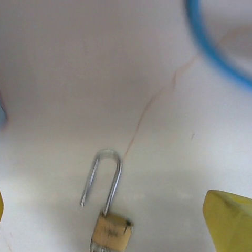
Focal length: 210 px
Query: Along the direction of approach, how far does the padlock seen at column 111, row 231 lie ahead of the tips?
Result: about 4.3 centimetres
